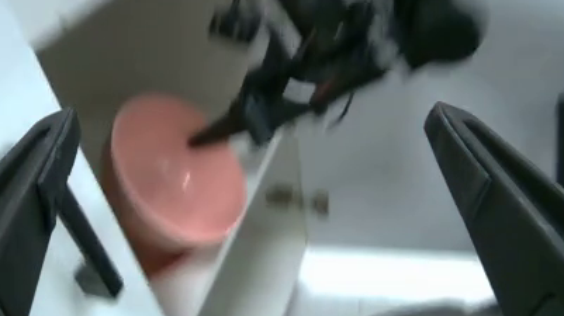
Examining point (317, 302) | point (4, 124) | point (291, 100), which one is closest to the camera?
point (4, 124)

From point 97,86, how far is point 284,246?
1.364 feet

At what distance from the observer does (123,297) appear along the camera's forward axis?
26.6 cm

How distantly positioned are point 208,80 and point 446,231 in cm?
44.9

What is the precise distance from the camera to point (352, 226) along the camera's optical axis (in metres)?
0.787

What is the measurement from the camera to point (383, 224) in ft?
2.547

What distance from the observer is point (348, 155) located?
0.697 meters

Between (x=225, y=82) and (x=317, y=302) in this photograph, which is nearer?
(x=225, y=82)

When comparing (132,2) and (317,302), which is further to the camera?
(317,302)

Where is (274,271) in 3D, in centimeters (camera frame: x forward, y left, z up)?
(77.9, 1.5, -19.1)

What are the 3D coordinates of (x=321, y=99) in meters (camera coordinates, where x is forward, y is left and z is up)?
(0.436, -0.035, 0.055)

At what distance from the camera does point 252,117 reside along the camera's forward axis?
0.433 metres

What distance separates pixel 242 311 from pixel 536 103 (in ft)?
1.649

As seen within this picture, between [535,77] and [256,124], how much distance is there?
1.251 ft

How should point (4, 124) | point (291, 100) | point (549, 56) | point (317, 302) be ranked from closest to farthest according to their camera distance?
point (4, 124), point (291, 100), point (549, 56), point (317, 302)

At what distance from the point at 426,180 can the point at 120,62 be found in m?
0.491

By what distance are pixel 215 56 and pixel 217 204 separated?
0.254 metres

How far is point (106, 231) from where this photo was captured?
270 millimetres

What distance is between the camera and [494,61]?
593 millimetres

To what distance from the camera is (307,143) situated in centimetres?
69.2

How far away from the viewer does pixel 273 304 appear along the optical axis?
2.411ft

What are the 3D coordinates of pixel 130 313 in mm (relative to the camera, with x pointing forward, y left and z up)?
(273, 93, -96)

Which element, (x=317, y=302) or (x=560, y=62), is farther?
(x=317, y=302)
